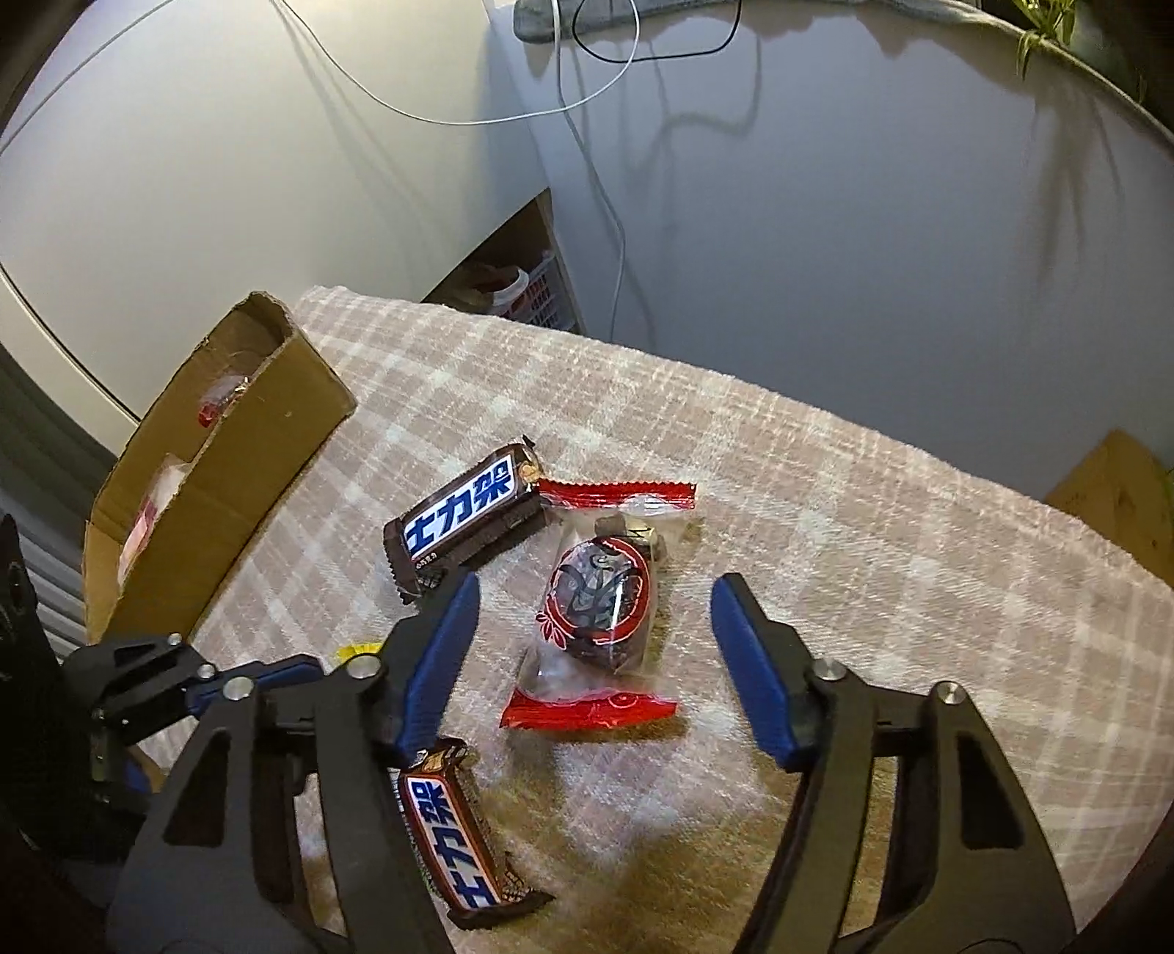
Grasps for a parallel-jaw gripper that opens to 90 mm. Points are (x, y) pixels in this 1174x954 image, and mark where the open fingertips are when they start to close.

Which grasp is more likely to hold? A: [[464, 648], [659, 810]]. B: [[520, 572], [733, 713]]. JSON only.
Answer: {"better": "B", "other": "slips"}

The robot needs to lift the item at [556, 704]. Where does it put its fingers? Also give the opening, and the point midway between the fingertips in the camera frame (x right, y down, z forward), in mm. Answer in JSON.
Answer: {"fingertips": [[541, 557], [686, 593]], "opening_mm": 54, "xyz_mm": [7, 38, 152]}

